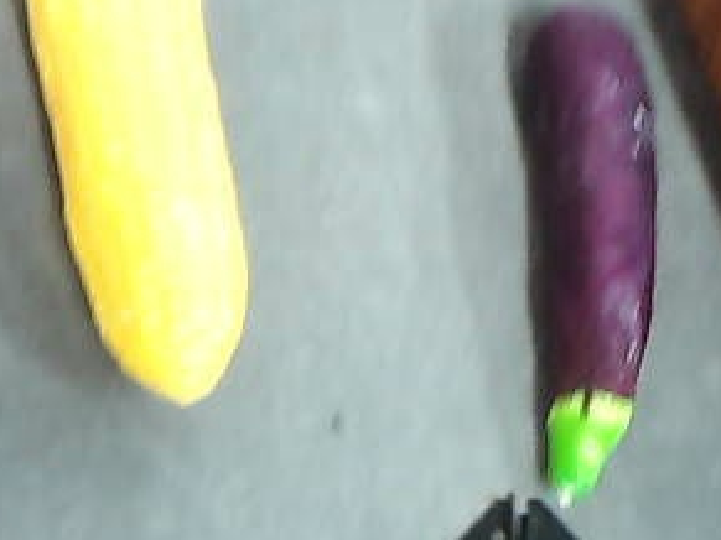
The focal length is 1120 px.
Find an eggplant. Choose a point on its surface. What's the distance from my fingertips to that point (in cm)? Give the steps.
Where the fingertips would meet: pixel (516, 538), depth ≈ 13.3 cm
Eggplant: pixel (590, 224), depth ≈ 34.7 cm
Ahead = object depth − fingertip depth = 34.7 − 13.3 = 21.4 cm
Right of the fingertips ≈ 2.3 cm
Down from the fingertips ≈ -5.4 cm
Distance = √(ahead² + right² + down²) = √(21.4² + 2.3² + (-5.4)²) = 22.2 cm
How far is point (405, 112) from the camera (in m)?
0.357
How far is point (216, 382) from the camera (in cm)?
29.3
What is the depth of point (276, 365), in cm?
30.4
